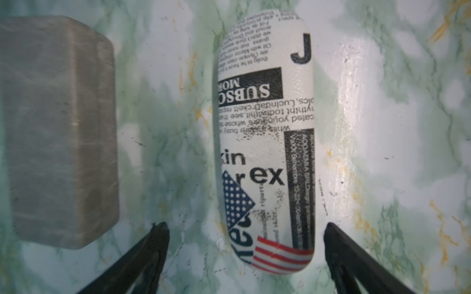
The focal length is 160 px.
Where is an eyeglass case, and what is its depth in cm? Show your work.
Pixel: (266, 142)
Opposite edges: (257, 13), (276, 274)
Apparent span = √((276 - 257)² + (274 - 13)²) = 262 px
Physical span ≈ 15.2 cm
Distance from the camera = focal length · physical span / apparent span = 160 · 15.2 / 262 = 9.3 cm
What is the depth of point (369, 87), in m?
0.12
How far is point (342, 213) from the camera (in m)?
0.13
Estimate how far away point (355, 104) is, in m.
0.12
